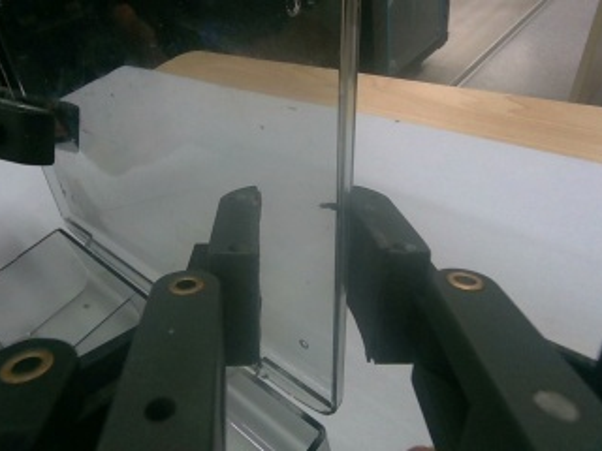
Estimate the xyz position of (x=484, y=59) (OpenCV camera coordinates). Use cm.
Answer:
(79.1, -72.2, 182.1)

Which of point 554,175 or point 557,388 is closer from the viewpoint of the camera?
point 557,388

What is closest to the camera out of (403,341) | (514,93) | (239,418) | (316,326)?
(403,341)

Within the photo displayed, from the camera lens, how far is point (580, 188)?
0.238m

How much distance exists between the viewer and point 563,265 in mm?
203

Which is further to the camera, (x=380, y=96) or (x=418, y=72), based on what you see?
(x=418, y=72)

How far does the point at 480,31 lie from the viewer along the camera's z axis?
80.85 inches

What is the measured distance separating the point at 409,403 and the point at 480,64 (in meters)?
1.928

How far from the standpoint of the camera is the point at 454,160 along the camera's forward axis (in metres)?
0.274

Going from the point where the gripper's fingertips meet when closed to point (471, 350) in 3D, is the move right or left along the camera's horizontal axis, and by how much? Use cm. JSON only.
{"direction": "right", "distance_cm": 2.2}

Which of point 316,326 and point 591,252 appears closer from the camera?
point 316,326

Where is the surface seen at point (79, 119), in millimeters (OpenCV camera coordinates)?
(-100, -48, 178)

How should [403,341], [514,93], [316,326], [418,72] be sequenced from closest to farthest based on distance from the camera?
[403,341] → [316,326] → [514,93] → [418,72]

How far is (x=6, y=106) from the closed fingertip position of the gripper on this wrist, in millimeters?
144

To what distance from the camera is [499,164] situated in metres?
0.264

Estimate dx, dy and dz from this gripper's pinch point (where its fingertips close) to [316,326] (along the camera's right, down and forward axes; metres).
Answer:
(0.003, 0.019, -0.011)

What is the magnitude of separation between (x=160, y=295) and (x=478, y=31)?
7.826 feet

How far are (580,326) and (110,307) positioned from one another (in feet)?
0.762

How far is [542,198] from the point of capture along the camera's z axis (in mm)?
237

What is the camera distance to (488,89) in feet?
5.348

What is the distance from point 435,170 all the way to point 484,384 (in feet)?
0.767

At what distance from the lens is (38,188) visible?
33.6 centimetres

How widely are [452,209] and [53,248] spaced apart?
0.736ft

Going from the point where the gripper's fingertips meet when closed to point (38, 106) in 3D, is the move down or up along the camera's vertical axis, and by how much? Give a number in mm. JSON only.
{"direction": "up", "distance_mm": 62}

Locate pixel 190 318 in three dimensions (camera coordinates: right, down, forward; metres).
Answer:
(-0.016, 0.014, 0.059)

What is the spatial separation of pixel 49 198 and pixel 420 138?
0.969 ft

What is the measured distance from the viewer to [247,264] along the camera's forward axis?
0.072 metres
